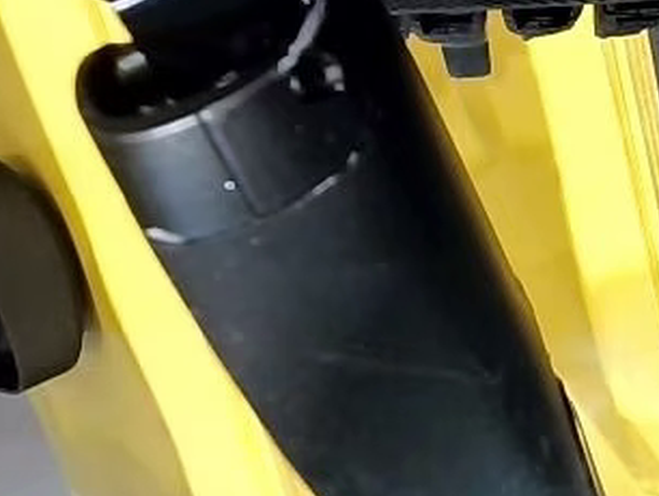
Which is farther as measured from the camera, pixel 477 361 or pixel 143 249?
pixel 143 249

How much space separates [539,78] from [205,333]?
1.755 ft

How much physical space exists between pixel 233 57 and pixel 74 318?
37.7cm

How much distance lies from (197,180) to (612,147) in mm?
528

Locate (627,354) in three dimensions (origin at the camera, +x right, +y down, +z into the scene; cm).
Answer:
(28.7, 10.5, 60.0)

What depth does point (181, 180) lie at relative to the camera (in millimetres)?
66

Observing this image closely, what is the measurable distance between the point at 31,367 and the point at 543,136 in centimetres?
42.3

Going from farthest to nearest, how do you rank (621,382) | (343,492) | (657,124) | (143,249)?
1. (621,382)
2. (657,124)
3. (143,249)
4. (343,492)

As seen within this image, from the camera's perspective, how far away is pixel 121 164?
0.069 metres

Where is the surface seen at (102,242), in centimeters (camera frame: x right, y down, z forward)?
(-11.8, -0.5, 38.3)

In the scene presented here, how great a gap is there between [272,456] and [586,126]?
1.235ft

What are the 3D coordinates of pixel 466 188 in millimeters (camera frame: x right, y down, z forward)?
(16, -7, 74)

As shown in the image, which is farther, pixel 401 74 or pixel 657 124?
pixel 657 124

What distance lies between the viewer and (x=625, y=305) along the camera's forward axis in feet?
1.900

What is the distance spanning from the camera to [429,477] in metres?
0.083

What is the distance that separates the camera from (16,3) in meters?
0.346

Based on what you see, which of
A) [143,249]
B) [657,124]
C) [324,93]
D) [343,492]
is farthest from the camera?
[657,124]

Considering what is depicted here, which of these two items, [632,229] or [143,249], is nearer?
[143,249]

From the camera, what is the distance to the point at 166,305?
14.08 inches

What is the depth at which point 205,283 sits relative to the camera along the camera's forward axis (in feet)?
0.237

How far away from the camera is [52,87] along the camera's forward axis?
1.150 ft

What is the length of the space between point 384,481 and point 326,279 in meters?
0.030

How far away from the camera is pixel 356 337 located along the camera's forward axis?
0.073 metres
